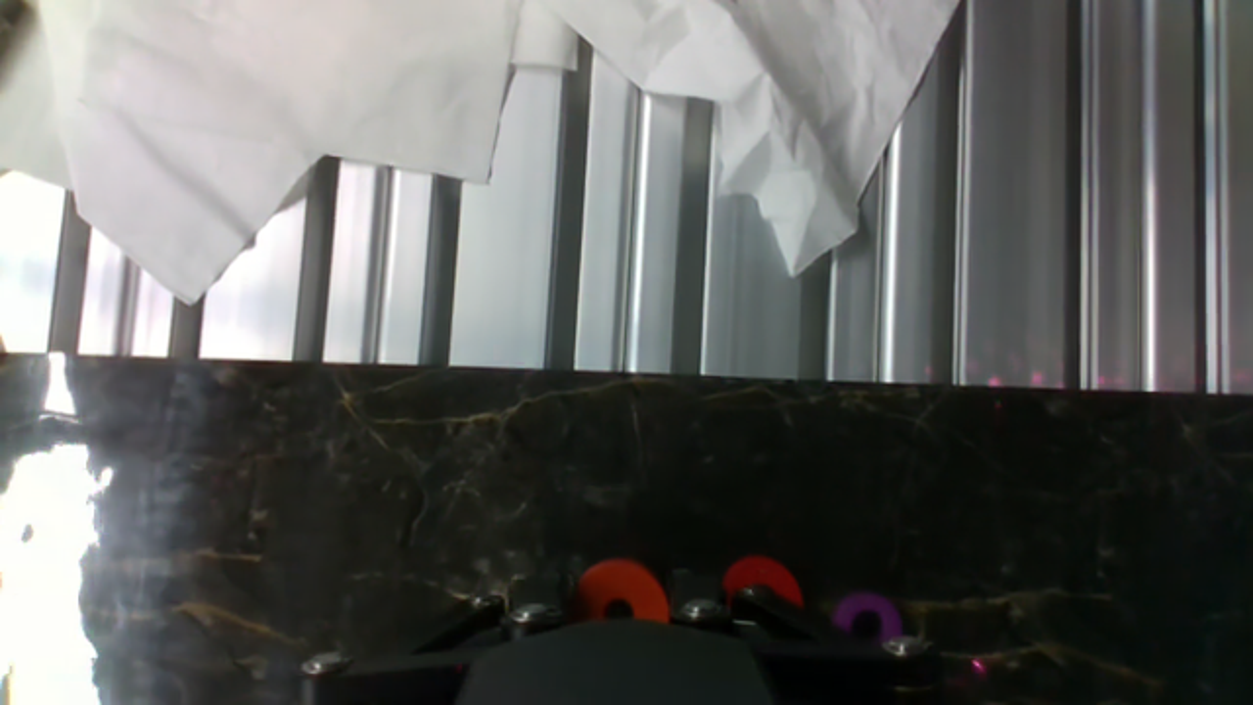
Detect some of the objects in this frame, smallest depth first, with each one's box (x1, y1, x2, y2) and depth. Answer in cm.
1. purple ring: [832, 593, 903, 642], 26.1 cm
2. red ring: [722, 556, 805, 607], 26.3 cm
3. white crumpled paper: [39, 0, 957, 300], 28.3 cm

